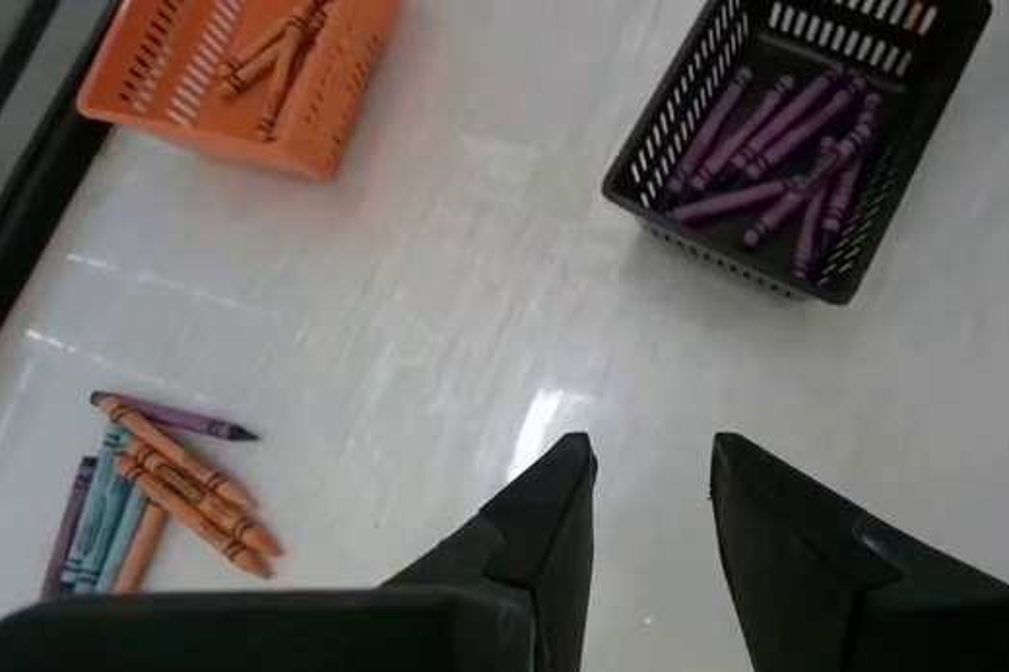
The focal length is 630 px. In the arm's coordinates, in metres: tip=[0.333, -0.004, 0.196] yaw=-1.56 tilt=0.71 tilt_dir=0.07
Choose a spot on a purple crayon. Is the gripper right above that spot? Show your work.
Purple crayon: at (167, 416)
Spot straight below the gripper: (640, 540)
Error right in the picture ≈ -0.234 m
Error up in the picture ≈ 0.061 m
Picture right, in the arm's axes = (cos(yaw), sin(yaw)) = (cos(-1.56), sin(-1.56)) = (0.011, -1.000)
Picture up, in the arm's axes = (-sin(yaw), cos(yaw)) = (1.000, 0.011)
Move = error right * picture right + error up * picture up = -0.234 * (0.011, -1.000) + 0.061 * (1.000, 0.011) = (0.058, 0.235) m
Goal = tip + move = (0.333, -0.004) + (0.058, 0.235) = (0.391, 0.231) m
Length of the move = sqrt(0.058^2 + 0.235^2) = 0.242 m
Lined up (within 0.02 m)? 0.242 >= 0.02, so no
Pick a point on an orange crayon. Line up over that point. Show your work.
Orange crayon: at (150, 484)
Spot straight below the gripper: (640, 540)
Error right in the picture ≈ -0.230 m
Error up in the picture ≈ 0.026 m
Picture right, in the arm's axes = (cos(yaw), sin(yaw)) = (cos(-1.56), sin(-1.56)) = (0.011, -1.000)
Picture up, in the arm's axes = (-sin(yaw), cos(yaw)) = (1.000, 0.011)
Move = error right * picture right + error up * picture up = -0.230 * (0.011, -1.000) + 0.026 * (1.000, 0.011) = (0.023, 0.230) m
Goal = tip + move = (0.333, -0.004) + (0.023, 0.230) = (0.356, 0.226) m
Length of the move = sqrt(0.023^2 + 0.230^2) = 0.231 m
Lined up before moving (within 0.02 m)? 0.231 >= 0.02, so no
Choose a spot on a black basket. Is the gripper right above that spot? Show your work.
Black basket: at (905, 39)
Spot straight below the gripper: (640, 540)
Error right in the picture ≈ 0.130 m
Error up in the picture ≈ 0.220 m
Picture right, in the arm's axes = (cos(yaw), sin(yaw)) = (cos(-1.56), sin(-1.56)) = (0.011, -1.000)
Picture up, in the arm's axes = (-sin(yaw), cos(yaw)) = (1.000, 0.011)
Move = error right * picture right + error up * picture up = 0.130 * (0.011, -1.000) + 0.220 * (1.000, 0.011) = (0.221, -0.128) m
Goal = tip + move = (0.333, -0.004) + (0.221, -0.128) = (0.554, -0.132) m
Length of the move = sqrt(0.221^2 + (-0.128)^2) = 0.255 m
Lined up (within 0.02 m)? 0.255 >= 0.02, so no
